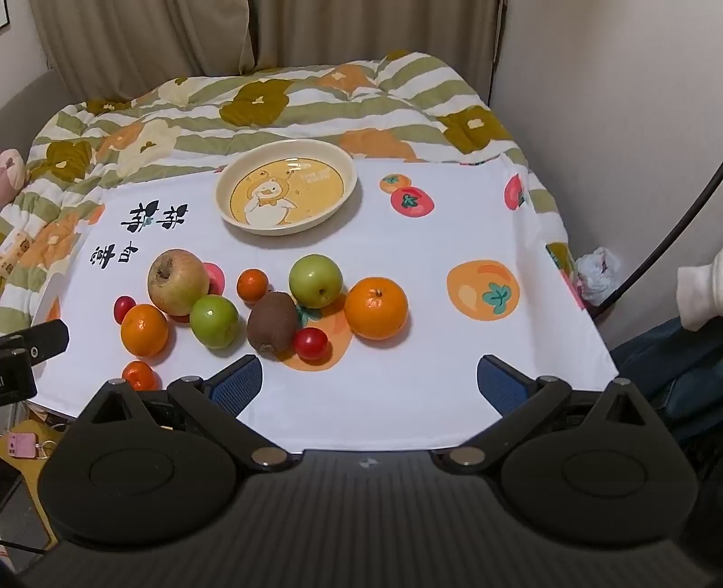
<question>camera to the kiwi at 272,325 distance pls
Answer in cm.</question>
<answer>About 30.3 cm</answer>
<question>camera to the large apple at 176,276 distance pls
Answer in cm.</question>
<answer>About 30.3 cm</answer>
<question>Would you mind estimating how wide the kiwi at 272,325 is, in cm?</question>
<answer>About 4.9 cm</answer>
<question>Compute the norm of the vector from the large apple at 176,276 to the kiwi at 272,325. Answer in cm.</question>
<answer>About 11.4 cm</answer>
